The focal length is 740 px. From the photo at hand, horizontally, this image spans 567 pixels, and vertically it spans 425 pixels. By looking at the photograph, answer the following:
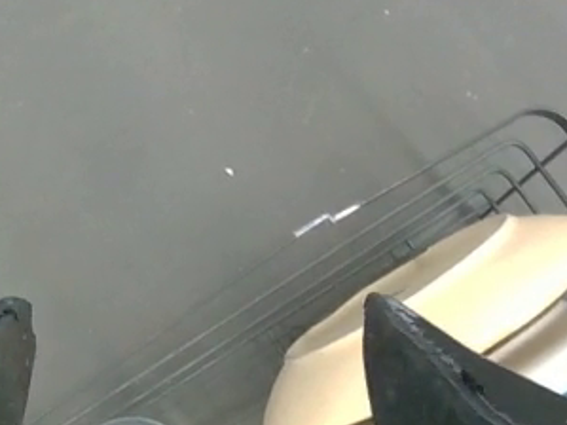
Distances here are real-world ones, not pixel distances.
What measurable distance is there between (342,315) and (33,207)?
0.229 m

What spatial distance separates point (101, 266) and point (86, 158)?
0.078 metres

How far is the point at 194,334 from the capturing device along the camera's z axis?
489 mm

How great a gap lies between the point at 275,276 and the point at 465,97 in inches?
7.42

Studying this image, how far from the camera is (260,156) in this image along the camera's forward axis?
0.523m

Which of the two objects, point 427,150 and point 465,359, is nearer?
point 465,359

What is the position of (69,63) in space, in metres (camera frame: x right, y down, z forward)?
(-0.156, -0.108, 0.524)

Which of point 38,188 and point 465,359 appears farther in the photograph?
point 38,188

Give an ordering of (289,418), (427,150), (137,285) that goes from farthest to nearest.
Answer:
(427,150), (137,285), (289,418)

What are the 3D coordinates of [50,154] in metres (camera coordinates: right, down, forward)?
(-0.164, -0.041, 0.507)

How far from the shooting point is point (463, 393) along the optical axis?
0.315 feet

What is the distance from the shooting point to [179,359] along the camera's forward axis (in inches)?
19.07

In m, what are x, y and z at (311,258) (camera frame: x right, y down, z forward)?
(0.018, 0.032, 0.510)

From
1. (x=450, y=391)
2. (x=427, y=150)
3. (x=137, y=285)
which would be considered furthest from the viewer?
(x=427, y=150)

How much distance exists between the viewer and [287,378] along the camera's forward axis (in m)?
0.365

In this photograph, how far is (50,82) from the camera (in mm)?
519

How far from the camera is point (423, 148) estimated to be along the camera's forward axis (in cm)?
53.7

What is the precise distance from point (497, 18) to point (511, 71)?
1.67 inches

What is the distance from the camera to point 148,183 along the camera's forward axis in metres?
0.510

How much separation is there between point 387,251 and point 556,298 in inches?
8.44

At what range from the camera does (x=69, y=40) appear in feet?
1.732

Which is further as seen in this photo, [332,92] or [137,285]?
[332,92]

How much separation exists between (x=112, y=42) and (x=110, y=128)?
66 mm
